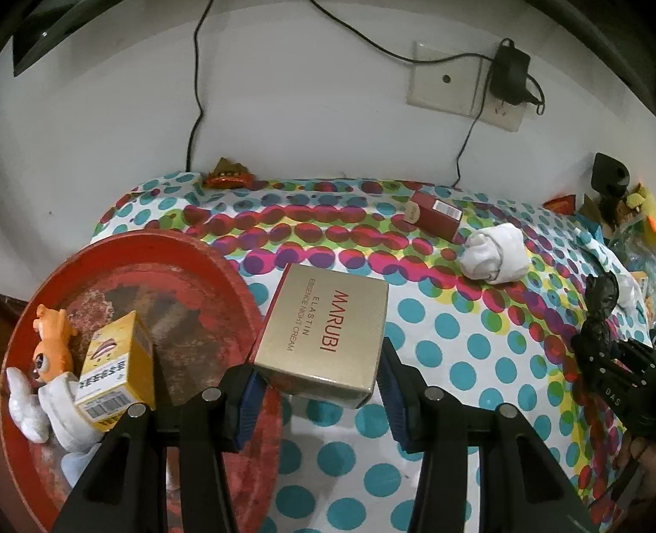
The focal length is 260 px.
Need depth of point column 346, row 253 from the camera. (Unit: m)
Close to 0.256 metres.

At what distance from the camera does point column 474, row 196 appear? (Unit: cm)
About 34.0 centimetres.

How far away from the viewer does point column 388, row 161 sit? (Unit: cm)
Close to 33.0 centimetres.

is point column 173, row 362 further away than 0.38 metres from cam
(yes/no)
No.

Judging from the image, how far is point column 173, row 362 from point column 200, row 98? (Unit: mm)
The distance is about 302 millimetres.

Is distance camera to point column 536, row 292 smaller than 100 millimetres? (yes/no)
No.

